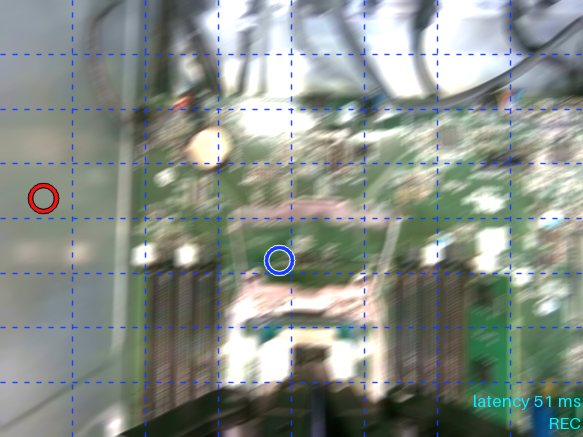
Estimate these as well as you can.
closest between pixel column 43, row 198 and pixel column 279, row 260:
Pixel column 43, row 198.
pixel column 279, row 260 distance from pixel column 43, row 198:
104 mm.
